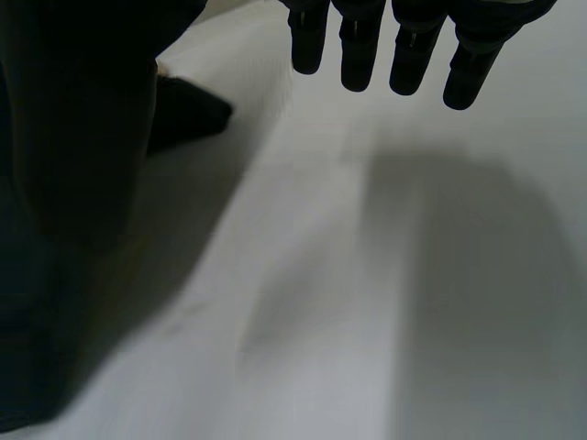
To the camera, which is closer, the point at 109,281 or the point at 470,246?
the point at 470,246

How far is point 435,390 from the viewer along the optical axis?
135 mm

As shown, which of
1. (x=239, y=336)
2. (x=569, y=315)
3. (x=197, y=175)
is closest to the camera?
(x=569, y=315)

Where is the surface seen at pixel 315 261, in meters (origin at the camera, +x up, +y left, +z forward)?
(-0.024, -0.013, 0.194)

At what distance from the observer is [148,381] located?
0.618 feet

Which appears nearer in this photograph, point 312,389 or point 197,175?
point 312,389

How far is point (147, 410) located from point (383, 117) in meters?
0.222

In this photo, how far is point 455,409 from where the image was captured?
0.424 feet

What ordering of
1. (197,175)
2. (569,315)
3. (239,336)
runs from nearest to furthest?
(569,315), (239,336), (197,175)

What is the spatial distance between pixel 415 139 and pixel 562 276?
0.110 meters

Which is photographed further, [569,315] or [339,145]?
[339,145]

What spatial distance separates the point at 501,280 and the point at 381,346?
0.057 metres

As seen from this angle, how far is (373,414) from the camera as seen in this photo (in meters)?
0.138

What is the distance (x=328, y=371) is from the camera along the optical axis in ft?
0.507

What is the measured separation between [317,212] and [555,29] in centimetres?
19.5

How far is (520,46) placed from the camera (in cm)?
23.4

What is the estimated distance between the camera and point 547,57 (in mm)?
219

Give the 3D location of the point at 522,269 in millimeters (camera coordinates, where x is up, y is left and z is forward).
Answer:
(-22, -96, 149)

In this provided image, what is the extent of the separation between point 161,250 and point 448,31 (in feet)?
0.877

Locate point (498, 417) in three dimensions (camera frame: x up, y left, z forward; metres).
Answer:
(-0.069, -0.072, 0.123)

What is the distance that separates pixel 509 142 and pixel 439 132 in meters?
0.038

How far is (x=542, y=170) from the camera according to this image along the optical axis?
0.173 metres

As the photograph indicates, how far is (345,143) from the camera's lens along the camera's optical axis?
0.797 ft
